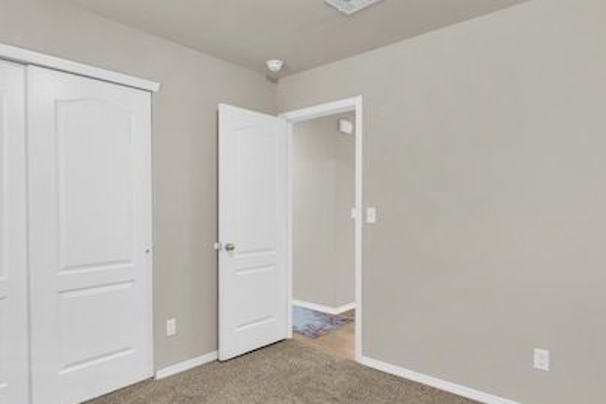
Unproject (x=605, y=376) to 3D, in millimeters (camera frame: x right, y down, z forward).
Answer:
(1654, 963, 2275)

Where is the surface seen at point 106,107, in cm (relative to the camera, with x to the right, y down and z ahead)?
(-133, -63, 257)

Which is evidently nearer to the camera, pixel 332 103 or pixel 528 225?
pixel 528 225

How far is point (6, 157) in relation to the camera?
214cm

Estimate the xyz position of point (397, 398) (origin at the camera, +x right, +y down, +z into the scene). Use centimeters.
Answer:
(62, 132, 265)

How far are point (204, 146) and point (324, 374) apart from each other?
2.03 meters

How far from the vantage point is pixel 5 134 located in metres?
2.13

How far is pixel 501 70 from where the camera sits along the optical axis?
2.64 meters

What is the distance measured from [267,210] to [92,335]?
5.62ft

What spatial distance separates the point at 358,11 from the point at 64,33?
6.08 feet

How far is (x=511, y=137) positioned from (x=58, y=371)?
10.4 feet

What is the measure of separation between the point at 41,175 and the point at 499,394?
10.4ft

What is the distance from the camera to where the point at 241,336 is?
10.9 feet

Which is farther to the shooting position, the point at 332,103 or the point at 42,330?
the point at 332,103

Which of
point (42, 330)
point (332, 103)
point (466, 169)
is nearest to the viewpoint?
point (42, 330)

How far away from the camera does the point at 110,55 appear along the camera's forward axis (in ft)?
8.55

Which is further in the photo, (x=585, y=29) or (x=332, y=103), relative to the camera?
(x=332, y=103)

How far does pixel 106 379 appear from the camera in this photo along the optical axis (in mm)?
2525

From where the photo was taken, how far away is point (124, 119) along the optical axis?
267 centimetres

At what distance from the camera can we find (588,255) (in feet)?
7.69

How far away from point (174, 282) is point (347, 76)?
220cm

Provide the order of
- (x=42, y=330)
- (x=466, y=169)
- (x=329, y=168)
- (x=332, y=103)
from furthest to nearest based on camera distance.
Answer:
(x=329, y=168), (x=332, y=103), (x=466, y=169), (x=42, y=330)

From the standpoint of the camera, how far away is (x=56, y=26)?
2.35m
